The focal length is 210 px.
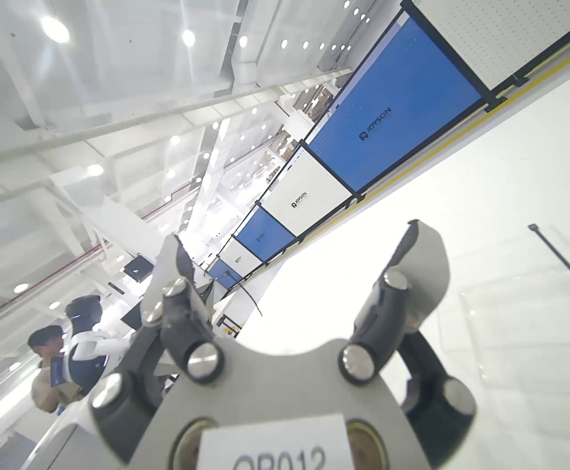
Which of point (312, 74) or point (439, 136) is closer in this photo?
point (439, 136)

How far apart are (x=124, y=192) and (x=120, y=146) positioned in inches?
71.02

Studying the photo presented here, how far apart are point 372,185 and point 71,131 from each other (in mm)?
8282

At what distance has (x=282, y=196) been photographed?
325.1 centimetres

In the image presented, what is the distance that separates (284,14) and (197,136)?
548.0cm

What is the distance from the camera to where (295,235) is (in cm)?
371.6

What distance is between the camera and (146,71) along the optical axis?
5.977 meters

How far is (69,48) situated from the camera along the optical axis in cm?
449.0

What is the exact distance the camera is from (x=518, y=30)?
4.269ft

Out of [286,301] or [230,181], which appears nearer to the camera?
[286,301]

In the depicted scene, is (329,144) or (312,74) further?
(312,74)

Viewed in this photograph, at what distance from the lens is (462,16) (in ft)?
4.518

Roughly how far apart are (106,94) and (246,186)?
17.254ft

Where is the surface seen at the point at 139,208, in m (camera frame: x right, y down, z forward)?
(-5.802, -0.636, 7.710)

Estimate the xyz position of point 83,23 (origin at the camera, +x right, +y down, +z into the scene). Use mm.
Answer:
(-4611, -4518, 4350)

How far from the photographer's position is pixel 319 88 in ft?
33.917

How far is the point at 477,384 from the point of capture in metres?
0.155
